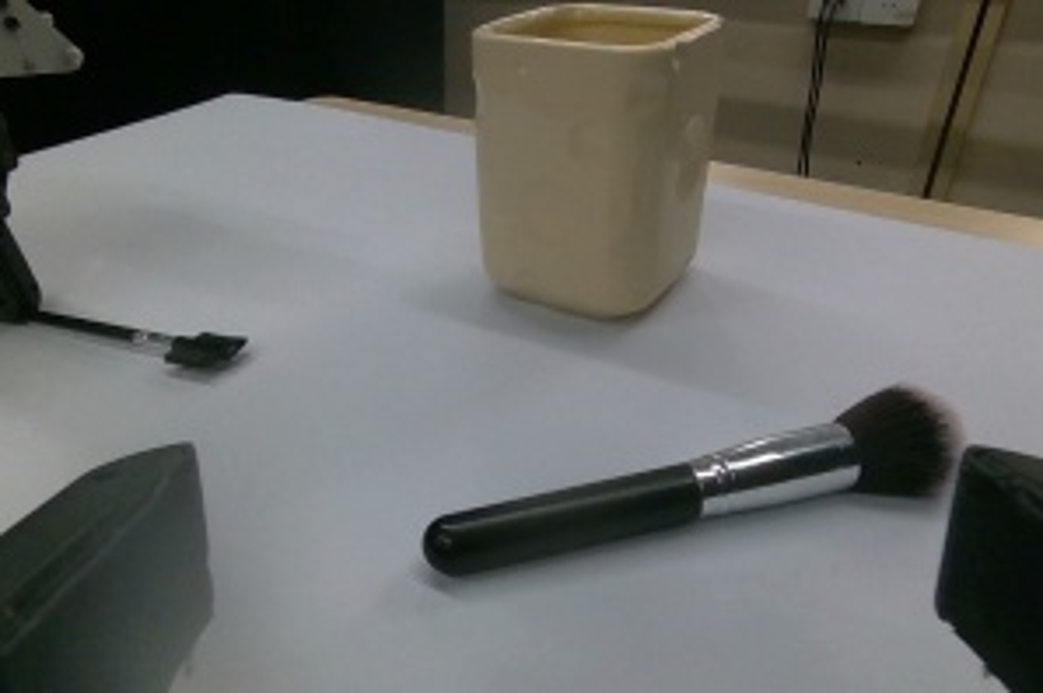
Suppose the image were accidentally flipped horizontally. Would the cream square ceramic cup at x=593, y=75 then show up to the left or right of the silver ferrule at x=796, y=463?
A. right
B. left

A

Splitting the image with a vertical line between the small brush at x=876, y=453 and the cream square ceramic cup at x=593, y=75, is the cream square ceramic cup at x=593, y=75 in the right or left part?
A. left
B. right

A

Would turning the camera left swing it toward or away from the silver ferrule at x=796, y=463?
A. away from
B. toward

A

